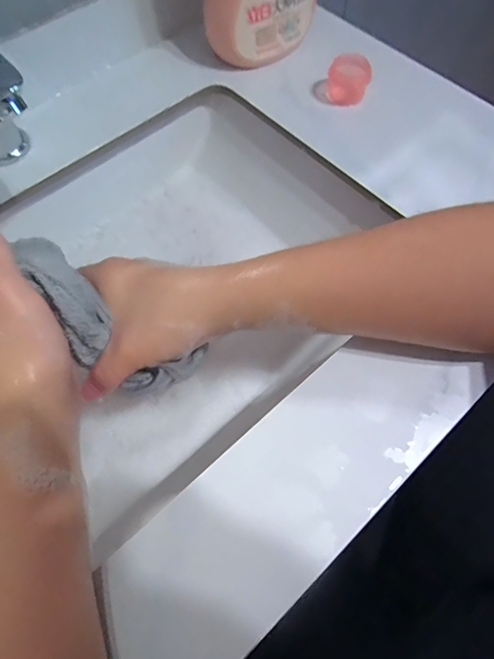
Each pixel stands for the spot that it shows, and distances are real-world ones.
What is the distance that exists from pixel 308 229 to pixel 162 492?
29.3 centimetres

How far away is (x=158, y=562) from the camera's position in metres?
0.25

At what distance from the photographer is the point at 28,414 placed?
0.22 metres

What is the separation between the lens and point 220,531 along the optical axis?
0.838 feet

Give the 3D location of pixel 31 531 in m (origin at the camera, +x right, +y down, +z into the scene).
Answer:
(-0.104, 0.098, 0.198)

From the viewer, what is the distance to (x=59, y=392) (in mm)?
244

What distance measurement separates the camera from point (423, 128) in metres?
0.40

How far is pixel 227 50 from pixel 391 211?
0.804ft

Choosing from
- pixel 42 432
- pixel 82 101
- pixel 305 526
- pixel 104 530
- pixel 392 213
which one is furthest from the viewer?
pixel 82 101

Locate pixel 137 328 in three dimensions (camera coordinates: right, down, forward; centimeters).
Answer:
(-7.1, -0.1, 26.9)

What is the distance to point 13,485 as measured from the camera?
0.20m

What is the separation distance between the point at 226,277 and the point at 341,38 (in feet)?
1.22

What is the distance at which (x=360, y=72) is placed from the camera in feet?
1.34

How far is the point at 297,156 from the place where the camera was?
41.3 centimetres

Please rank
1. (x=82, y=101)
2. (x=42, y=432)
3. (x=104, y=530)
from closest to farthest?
1. (x=42, y=432)
2. (x=104, y=530)
3. (x=82, y=101)

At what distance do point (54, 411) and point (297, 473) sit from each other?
0.509ft

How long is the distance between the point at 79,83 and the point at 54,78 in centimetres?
2.5

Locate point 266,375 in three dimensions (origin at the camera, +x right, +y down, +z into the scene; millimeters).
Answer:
(18, 42, 377)

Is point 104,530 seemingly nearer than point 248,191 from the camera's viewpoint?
Yes

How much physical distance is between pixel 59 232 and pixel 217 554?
1.201 feet

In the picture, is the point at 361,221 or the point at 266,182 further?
the point at 266,182

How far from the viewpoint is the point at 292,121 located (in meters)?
0.41

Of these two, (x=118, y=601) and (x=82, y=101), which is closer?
(x=118, y=601)
